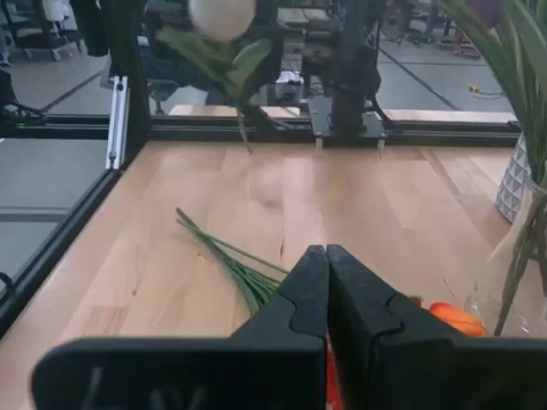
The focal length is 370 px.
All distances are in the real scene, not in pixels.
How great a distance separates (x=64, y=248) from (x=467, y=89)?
403.6cm

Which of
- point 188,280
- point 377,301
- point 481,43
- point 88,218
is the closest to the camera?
point 377,301

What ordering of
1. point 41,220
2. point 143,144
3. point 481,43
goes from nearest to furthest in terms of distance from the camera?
point 481,43 < point 143,144 < point 41,220

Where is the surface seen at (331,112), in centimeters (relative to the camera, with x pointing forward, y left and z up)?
(68.8, -10.9, 17.5)

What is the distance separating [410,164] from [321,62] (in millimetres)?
273

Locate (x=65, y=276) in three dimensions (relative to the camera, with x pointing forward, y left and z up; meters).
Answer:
(0.370, 0.205, -0.070)

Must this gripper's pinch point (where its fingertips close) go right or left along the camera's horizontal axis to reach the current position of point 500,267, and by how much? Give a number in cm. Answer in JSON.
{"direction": "right", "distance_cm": 17.2}

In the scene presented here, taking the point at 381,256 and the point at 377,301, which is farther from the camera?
the point at 381,256

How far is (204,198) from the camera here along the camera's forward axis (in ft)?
1.603

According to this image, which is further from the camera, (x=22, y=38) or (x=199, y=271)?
(x=22, y=38)

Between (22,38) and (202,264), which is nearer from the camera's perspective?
(202,264)

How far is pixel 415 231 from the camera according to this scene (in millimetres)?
430

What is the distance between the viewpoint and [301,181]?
0.527m

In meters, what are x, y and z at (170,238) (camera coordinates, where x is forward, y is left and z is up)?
(0.418, 0.115, -0.038)

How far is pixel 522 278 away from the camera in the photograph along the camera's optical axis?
0.281 meters

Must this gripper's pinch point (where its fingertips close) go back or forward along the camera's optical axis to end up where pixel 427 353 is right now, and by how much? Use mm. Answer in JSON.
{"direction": "back", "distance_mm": 65}

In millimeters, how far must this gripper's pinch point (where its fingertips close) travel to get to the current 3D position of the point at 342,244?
310

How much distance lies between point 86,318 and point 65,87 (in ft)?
12.009

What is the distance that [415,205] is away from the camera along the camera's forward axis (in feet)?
1.561

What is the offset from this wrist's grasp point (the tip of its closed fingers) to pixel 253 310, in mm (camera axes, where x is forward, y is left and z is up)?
(217, 33, -75)

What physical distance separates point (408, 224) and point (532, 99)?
23.7cm

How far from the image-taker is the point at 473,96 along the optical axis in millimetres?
3375

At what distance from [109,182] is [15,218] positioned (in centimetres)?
158.8

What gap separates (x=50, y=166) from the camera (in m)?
2.192

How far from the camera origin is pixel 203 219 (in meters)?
0.450

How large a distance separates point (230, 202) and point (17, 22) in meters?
4.419

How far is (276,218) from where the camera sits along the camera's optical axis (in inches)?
17.82
